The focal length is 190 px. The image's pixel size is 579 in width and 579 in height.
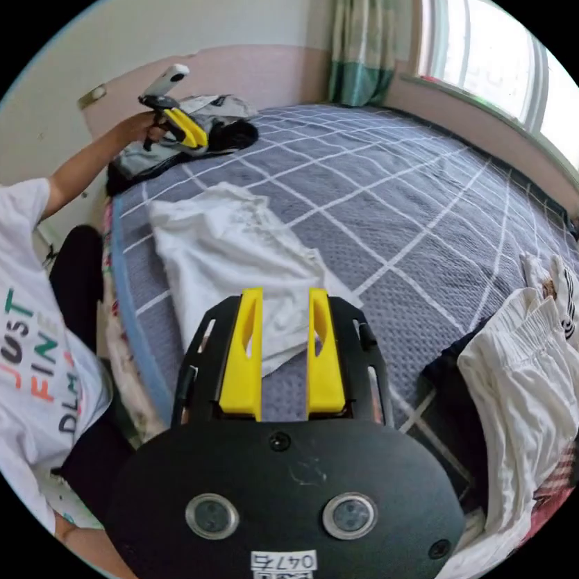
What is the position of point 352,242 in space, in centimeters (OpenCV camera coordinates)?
(10.2, -7.7, 30.2)

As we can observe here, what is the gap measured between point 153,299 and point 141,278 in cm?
5.9

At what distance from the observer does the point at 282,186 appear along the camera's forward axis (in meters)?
0.39

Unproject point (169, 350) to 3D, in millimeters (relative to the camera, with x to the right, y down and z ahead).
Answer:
(-156, 78, 216)

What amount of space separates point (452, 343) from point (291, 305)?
0.22 m

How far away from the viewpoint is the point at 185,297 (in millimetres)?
253

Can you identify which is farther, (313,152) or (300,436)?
(313,152)

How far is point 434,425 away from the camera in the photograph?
15.5 centimetres

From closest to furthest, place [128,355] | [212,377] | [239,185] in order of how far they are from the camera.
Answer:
[212,377] → [128,355] → [239,185]

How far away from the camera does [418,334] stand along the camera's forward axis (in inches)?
8.44

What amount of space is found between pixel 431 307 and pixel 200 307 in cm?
32.5

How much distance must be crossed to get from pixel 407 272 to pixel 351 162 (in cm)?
37.3

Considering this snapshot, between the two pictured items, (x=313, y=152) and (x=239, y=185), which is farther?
(x=313, y=152)

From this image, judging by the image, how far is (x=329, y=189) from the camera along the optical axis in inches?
14.97

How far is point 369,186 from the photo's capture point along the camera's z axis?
0.39 metres

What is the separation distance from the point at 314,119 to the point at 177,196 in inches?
31.17

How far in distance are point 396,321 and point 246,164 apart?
0.51 metres

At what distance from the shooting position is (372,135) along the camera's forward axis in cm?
59.6

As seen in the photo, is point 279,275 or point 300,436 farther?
point 279,275

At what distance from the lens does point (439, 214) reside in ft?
1.12

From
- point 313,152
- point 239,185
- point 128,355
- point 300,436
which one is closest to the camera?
point 300,436

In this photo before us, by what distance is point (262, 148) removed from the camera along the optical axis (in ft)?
1.66

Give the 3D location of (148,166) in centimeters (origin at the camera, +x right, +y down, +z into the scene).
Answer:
(-42.2, -36.6, 42.5)
